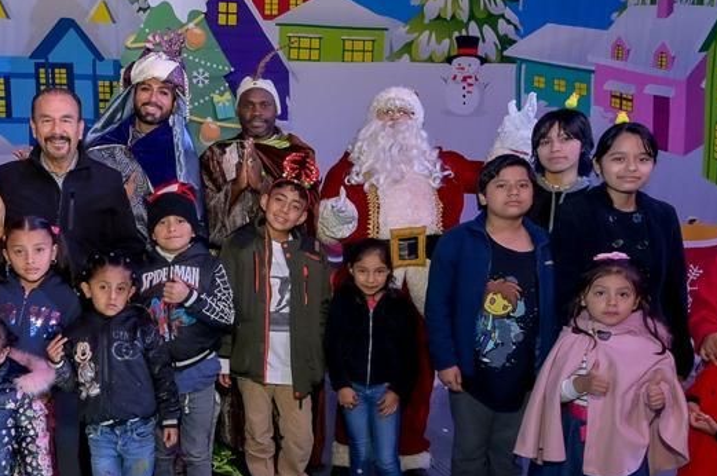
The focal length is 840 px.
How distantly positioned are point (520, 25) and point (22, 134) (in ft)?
13.8

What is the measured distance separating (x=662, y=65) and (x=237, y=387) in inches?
222

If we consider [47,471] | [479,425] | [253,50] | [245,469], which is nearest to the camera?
[47,471]

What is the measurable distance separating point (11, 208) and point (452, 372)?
1.98 meters

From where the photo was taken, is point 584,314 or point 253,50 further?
point 253,50

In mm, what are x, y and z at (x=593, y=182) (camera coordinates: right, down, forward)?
(1063, -249, 4110)

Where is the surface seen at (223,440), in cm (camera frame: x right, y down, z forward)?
(-69, 105, 424)

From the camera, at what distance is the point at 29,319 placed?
3072 millimetres

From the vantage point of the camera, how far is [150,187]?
13.6 ft

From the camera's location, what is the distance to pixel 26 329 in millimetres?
3059

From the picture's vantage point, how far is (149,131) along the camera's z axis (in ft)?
13.9

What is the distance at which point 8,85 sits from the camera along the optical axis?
6.08 meters

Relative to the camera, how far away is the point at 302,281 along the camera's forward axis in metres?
3.67

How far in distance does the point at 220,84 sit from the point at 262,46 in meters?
0.48

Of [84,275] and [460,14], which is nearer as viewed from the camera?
[84,275]

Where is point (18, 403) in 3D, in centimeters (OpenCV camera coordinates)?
(-122, 60, 287)

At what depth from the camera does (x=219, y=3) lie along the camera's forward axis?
6.49 meters

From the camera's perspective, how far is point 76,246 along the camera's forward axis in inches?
138

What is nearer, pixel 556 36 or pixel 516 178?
pixel 516 178

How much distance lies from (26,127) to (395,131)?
10.9 ft

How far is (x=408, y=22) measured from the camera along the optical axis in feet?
23.3

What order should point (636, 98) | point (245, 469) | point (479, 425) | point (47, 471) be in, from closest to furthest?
point (47, 471) < point (479, 425) < point (245, 469) < point (636, 98)

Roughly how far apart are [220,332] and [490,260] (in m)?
1.14
